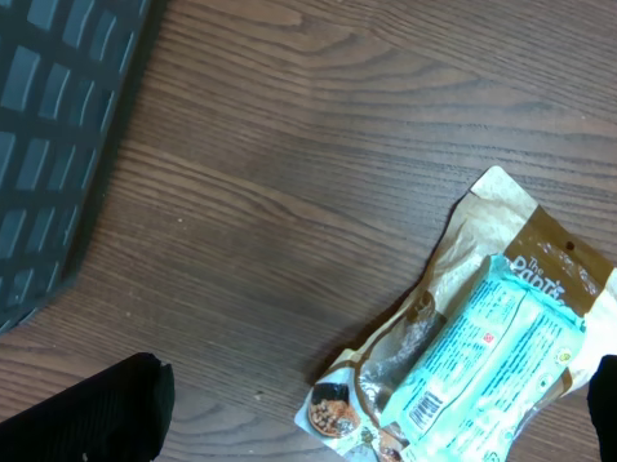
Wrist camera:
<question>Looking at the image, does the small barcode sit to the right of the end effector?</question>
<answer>yes</answer>
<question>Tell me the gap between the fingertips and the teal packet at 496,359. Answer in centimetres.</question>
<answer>18.1 centimeters</answer>
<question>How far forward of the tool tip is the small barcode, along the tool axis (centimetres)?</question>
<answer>11.2 centimeters</answer>
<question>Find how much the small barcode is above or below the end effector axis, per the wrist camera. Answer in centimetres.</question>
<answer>down: 13.5 centimeters</answer>
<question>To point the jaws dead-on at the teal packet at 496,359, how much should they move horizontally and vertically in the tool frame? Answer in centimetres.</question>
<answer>right: 7.8 centimeters, down: 10.8 centimeters</answer>
